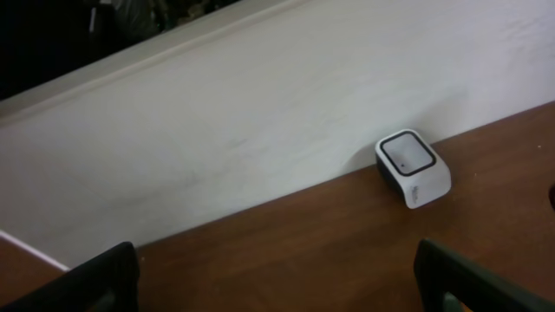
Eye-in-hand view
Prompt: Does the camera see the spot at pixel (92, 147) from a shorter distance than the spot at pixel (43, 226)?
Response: Yes

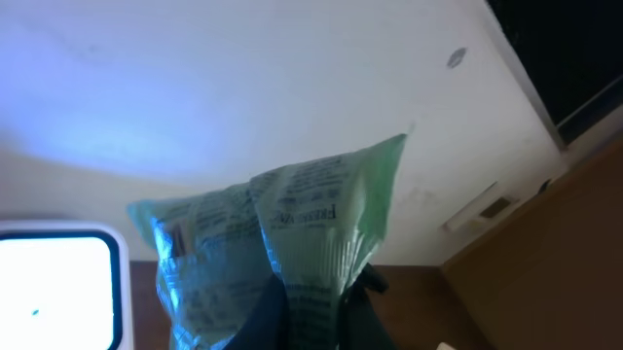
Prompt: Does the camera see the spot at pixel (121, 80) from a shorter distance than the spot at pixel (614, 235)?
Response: Yes

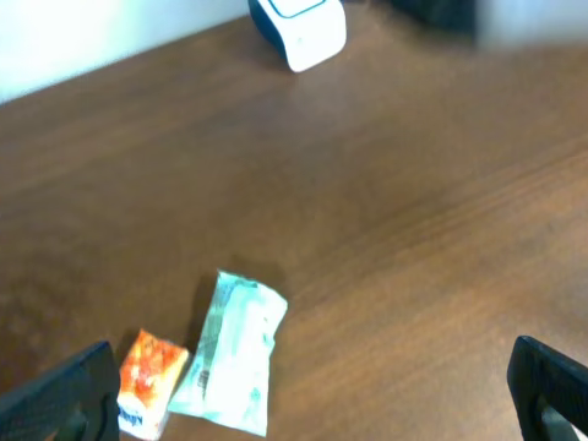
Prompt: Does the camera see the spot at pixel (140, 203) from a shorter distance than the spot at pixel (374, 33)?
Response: Yes

